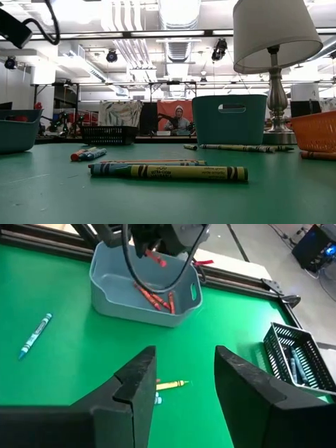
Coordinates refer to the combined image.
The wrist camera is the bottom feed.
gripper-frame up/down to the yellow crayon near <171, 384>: 17.3 cm down
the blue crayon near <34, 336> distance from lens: 34.4 cm
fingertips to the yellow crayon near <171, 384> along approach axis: 21.7 cm
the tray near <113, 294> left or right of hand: left
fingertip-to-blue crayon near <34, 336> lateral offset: 21.3 cm to the left
